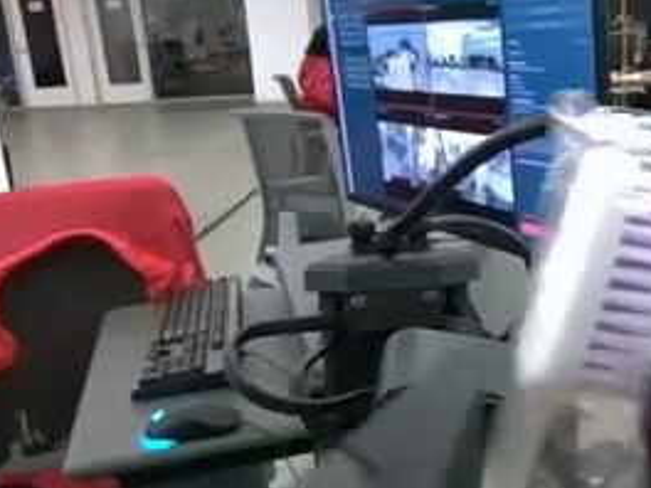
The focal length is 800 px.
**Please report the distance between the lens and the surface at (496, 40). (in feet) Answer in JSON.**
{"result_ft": 3.4}

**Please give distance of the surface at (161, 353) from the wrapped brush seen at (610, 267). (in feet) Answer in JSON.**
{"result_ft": 4.2}

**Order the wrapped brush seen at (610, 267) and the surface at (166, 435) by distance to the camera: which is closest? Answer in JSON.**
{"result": "wrapped brush seen at (610, 267)"}

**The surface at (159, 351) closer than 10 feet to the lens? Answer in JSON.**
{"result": true}

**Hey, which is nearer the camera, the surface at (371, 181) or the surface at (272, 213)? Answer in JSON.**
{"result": "surface at (371, 181)"}

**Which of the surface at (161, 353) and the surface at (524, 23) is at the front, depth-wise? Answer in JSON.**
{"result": "surface at (524, 23)"}

